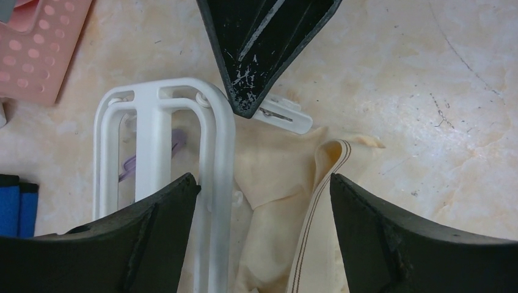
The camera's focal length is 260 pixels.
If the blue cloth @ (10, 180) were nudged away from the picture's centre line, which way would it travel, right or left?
left
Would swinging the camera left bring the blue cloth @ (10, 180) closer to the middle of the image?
yes
